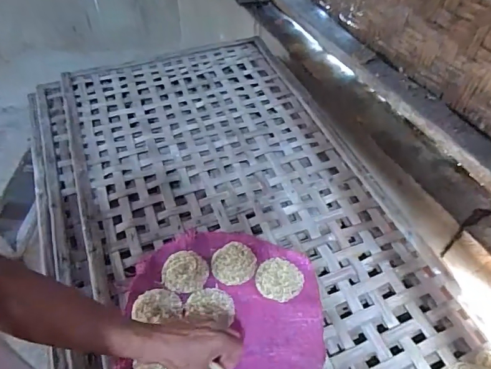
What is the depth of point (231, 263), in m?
0.70
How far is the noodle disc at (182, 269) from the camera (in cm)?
69.2
